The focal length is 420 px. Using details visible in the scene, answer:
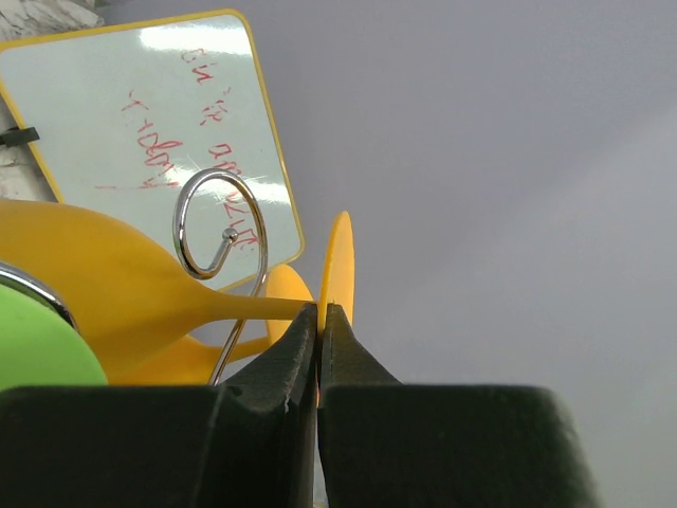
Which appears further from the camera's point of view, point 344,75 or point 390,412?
point 344,75

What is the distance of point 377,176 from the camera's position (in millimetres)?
648

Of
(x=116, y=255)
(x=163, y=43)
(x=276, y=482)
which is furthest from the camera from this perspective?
(x=163, y=43)

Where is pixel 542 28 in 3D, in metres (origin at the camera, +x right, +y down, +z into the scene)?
(0.274, -0.317, 0.562)

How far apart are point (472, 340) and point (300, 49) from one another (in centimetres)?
53.2

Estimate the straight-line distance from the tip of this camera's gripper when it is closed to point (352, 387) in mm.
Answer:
116

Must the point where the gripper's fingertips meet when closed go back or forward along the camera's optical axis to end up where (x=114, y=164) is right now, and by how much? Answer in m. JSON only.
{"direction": "forward", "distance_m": 0.336}

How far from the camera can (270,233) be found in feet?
2.03

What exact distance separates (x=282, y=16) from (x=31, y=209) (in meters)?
0.59

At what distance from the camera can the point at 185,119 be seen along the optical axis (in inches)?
20.12

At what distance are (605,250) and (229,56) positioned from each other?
1.942 feet

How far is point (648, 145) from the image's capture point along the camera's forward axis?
56.9 cm

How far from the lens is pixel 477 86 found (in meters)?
0.59

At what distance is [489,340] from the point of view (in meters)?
0.67

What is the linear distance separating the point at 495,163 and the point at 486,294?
0.20 meters

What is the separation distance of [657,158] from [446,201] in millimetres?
291

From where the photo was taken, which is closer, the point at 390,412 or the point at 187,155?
the point at 390,412

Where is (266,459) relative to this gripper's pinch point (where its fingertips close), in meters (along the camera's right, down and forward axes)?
(-0.003, 0.008, -0.094)

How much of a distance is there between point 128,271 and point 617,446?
2.650 feet

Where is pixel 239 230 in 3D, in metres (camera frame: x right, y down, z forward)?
(-0.146, -0.041, 0.593)

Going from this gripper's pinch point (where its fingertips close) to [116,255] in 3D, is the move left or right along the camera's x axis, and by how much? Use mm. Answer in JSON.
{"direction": "left", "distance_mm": 74}

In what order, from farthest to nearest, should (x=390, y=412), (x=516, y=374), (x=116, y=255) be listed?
(x=516, y=374) → (x=116, y=255) → (x=390, y=412)

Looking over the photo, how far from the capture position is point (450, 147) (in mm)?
619

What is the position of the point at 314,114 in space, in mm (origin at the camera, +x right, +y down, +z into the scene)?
(-43, -225, 646)

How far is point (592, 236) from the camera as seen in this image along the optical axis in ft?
2.00

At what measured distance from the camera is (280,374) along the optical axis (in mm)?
84
